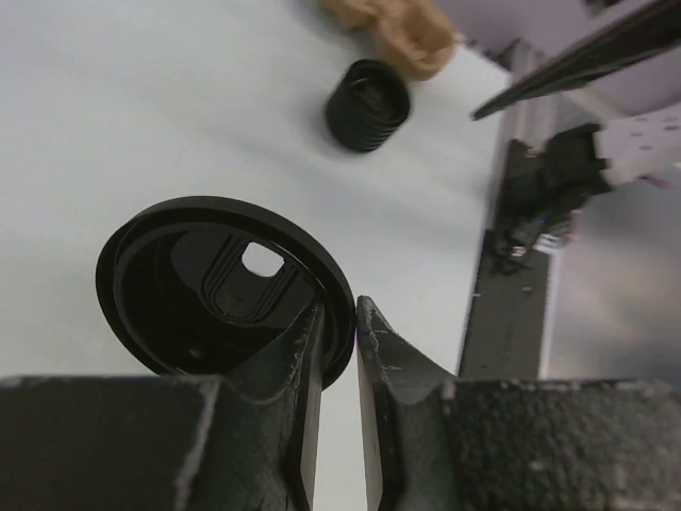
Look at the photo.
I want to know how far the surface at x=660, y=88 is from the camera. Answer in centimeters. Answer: The camera is 72.0 centimeters from the surface at x=660, y=88.
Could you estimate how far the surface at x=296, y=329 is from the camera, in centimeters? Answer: 11.0 centimeters, roughly.
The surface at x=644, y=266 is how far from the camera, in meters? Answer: It's about 0.677 meters away.
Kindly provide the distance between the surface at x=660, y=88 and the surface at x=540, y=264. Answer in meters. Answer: 0.426 meters or so.
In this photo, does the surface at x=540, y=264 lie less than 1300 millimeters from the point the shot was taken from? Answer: yep
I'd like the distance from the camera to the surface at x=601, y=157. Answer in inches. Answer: Estimated at 18.4 inches.
